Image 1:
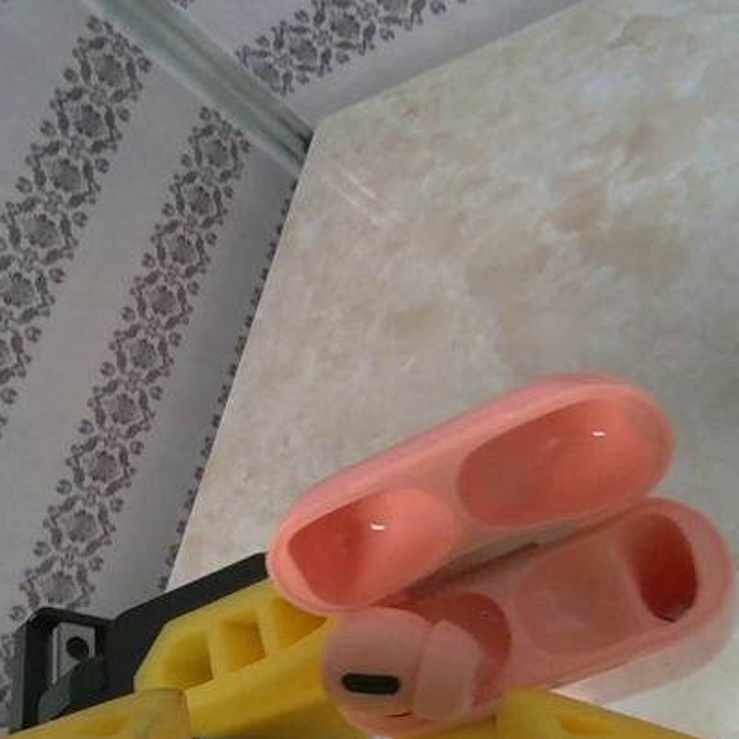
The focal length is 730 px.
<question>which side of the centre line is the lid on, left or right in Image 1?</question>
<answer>right</answer>
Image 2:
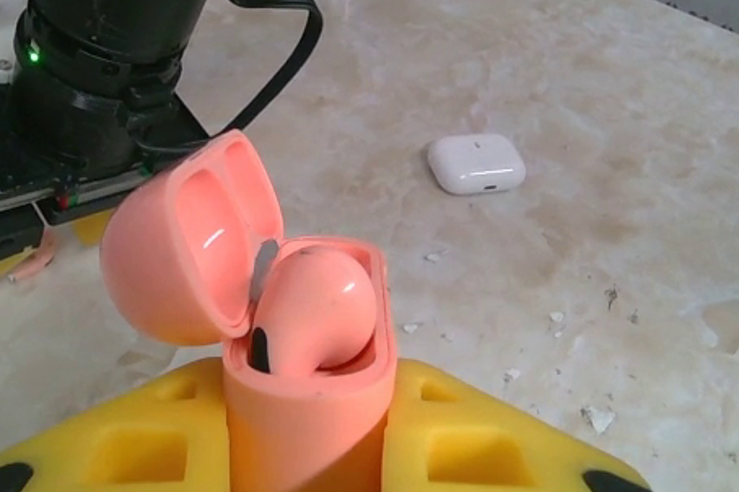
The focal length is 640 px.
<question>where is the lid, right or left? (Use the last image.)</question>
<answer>left</answer>
